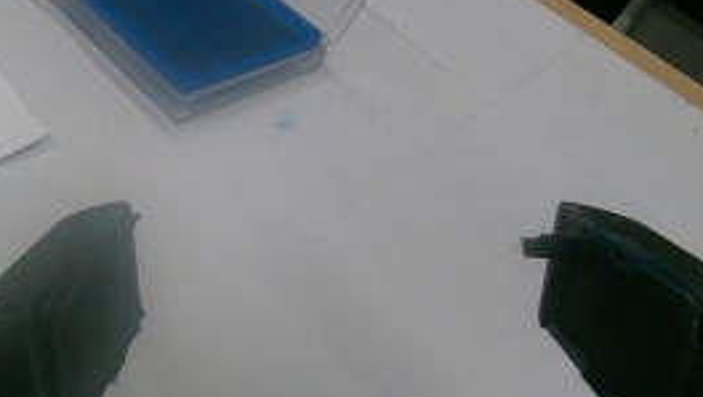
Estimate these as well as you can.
The spot at (475, 222) — depth?
A. 24.5 cm
B. 15.4 cm
A.
Estimate depth: the spot at (155, 227).
A. 13.2 cm
B. 6.7 cm
C. 18.6 cm
D. 9.4 cm
C.
Order the spot at (469, 123) and the spot at (451, 329) by distance to the camera: which is closest?
A. the spot at (469, 123)
B. the spot at (451, 329)
B.
Find the distance between the spot at (264, 235) and the camera.
A. 20.0 cm
B. 10.5 cm
A.
How far away from the viewer does the spot at (110, 6) sit?
A. 23.1 cm
B. 13.7 cm
A.
How far are the spot at (475, 222) and the spot at (264, 235) from each other?
A. 18.2 cm
B. 9.3 cm
B.
What's the camera's distance to the spot at (187, 267)?
A. 10.8 cm
B. 18.0 cm
B.
